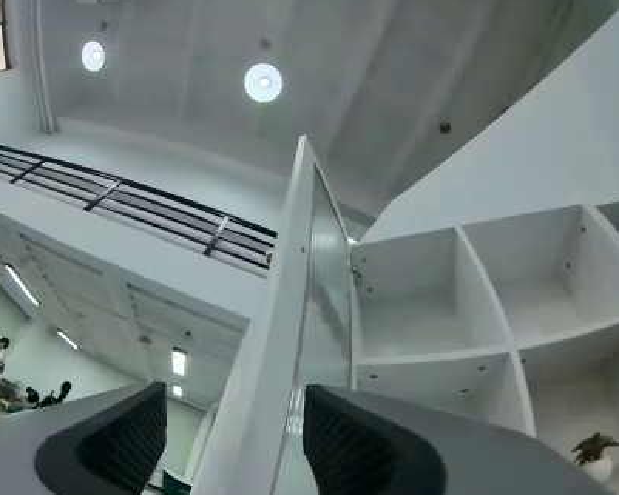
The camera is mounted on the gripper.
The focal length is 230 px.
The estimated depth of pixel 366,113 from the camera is 4.0 m.
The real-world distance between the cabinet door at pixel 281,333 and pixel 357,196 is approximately 4.4 m.
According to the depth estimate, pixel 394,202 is 2.5 m from the camera.
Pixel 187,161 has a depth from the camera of 3.5 m.
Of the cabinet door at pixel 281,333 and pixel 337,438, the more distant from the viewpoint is the cabinet door at pixel 281,333.
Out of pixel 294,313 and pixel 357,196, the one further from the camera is pixel 357,196.
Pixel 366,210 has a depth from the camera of 4.2 m.
